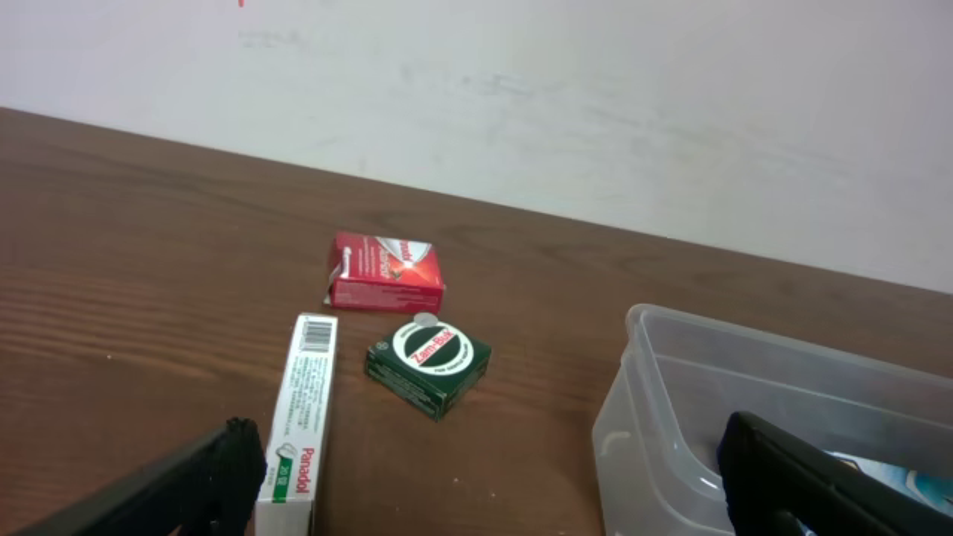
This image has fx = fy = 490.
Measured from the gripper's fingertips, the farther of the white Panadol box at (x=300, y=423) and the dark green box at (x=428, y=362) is the dark green box.
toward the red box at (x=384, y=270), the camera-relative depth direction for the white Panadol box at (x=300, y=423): farther
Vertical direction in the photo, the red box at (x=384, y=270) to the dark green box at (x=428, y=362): down.
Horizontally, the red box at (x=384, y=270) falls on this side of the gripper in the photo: left
